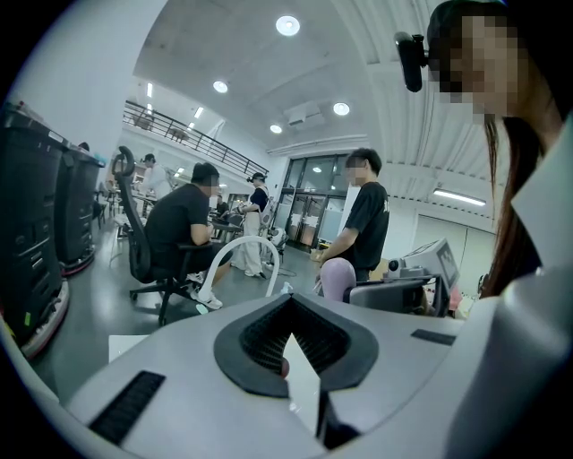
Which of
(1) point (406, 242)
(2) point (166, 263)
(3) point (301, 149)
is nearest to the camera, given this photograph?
(2) point (166, 263)

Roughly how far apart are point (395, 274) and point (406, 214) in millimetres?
4778

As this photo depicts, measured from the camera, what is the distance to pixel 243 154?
597.6 cm

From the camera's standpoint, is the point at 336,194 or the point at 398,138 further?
the point at 336,194

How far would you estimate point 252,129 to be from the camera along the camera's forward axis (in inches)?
223.42

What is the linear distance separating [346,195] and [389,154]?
284.1 centimetres

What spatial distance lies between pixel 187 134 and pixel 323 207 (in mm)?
6420

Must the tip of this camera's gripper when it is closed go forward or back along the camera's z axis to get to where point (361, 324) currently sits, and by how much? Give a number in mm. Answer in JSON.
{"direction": "back", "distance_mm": 53}

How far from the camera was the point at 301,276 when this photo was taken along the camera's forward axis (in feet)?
8.623

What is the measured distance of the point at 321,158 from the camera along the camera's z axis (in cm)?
578.7

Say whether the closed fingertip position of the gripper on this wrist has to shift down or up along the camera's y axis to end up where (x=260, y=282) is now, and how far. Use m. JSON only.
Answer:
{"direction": "down", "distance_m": 0.744}

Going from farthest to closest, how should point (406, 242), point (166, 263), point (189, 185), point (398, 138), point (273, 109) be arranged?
point (273, 109) > point (406, 242) > point (398, 138) > point (189, 185) > point (166, 263)

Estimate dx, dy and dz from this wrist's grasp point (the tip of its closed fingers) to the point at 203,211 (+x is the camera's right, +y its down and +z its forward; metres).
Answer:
(-0.551, -0.160, 0.677)

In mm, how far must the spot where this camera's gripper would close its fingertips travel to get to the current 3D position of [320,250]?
4492

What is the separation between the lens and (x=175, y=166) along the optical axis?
13.416ft

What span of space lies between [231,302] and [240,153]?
653.0 cm

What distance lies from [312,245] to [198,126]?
6.978 meters

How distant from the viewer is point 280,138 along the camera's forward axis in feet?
20.384

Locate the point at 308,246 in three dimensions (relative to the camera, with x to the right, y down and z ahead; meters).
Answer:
(0.801, 0.734, 5.314)

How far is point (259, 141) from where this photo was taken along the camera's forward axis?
635.5 centimetres

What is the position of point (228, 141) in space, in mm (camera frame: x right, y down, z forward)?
(-2730, -3971, 5319)

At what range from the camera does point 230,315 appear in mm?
68

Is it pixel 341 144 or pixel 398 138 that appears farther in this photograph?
pixel 341 144

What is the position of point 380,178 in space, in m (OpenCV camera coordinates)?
(1.976, -1.052, 2.505)

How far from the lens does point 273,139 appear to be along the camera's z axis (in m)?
6.350

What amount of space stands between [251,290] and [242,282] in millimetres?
216

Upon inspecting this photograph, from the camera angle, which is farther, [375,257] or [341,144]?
[341,144]
